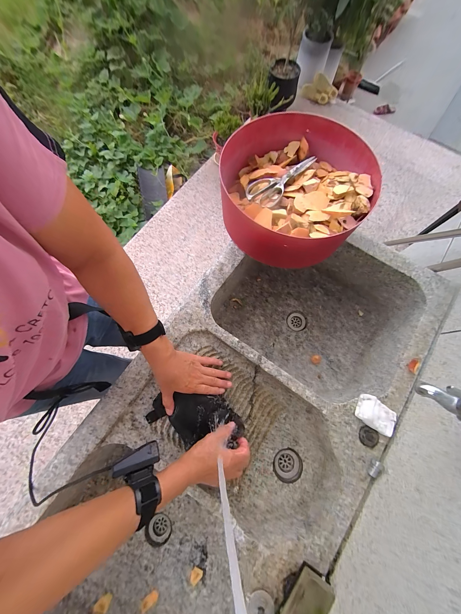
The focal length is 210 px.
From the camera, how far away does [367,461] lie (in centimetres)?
42.3

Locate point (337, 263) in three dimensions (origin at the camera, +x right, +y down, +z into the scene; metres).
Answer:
(0.330, -0.135, 0.658)

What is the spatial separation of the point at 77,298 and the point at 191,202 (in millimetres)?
1304

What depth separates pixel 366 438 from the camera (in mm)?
434

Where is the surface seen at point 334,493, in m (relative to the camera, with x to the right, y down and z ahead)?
(0.205, 0.366, 0.417)

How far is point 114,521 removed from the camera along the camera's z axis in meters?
0.272

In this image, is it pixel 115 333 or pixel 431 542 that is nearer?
pixel 431 542

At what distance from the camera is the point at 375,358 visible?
0.578 m

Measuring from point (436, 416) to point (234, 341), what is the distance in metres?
0.397

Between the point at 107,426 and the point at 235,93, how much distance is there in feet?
8.939

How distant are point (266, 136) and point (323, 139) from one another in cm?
14.8

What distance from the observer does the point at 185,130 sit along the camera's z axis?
72.95 inches

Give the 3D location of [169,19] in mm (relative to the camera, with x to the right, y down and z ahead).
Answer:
(-452, -2143, 1585)

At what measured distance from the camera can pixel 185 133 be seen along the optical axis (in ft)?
6.116

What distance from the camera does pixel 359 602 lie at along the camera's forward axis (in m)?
0.317

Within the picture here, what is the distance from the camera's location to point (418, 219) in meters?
1.503

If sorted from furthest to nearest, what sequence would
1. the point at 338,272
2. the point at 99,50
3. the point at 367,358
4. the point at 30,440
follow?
the point at 99,50 > the point at 30,440 > the point at 338,272 > the point at 367,358

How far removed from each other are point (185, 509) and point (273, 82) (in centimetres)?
241.2

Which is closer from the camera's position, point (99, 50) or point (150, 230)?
point (150, 230)

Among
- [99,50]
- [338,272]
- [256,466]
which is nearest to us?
[256,466]

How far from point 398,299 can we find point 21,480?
1.799 meters

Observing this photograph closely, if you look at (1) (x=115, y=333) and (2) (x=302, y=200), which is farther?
(1) (x=115, y=333)

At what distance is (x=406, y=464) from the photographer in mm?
380
